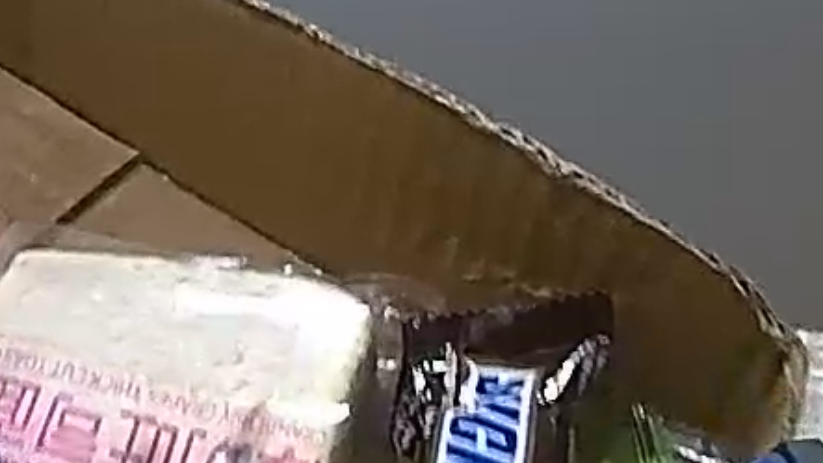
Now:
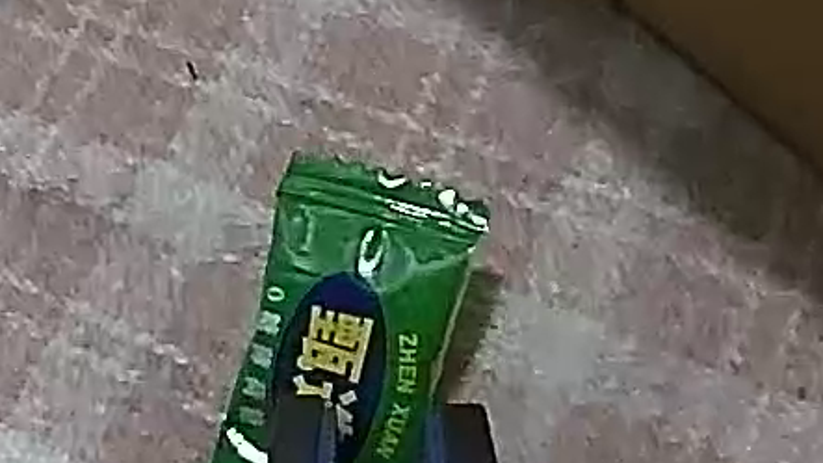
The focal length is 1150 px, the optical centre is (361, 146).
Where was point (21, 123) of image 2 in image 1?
out of view
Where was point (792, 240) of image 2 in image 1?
out of view
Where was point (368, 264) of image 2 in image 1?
out of view
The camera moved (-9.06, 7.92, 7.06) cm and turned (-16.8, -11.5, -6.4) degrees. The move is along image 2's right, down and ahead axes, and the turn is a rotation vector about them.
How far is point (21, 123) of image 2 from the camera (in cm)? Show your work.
Match in image 1: out of view, so can't triangulate
Depth by eye: about 14.9 cm
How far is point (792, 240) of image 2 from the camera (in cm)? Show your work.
Match in image 1: out of view, so can't triangulate
Depth by eye: about 13.6 cm
